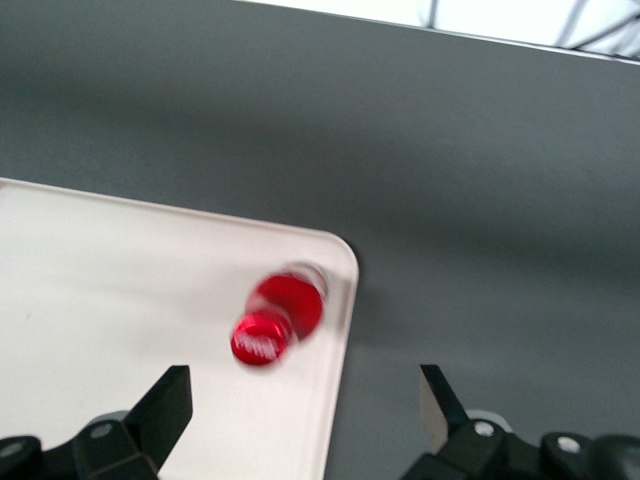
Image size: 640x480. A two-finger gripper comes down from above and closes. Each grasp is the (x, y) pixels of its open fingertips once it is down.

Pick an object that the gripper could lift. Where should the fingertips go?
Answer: [[238, 289], [312, 338]]

